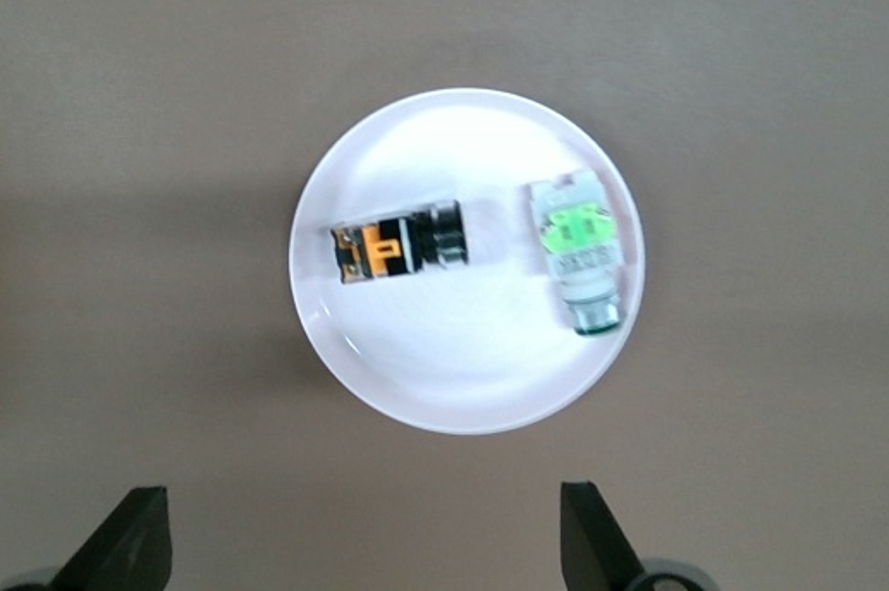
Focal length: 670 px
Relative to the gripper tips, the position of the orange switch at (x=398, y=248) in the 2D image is higher.
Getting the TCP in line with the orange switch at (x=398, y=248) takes 8 mm to the right and 43 mm up.
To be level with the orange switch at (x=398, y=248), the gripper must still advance 172 mm.
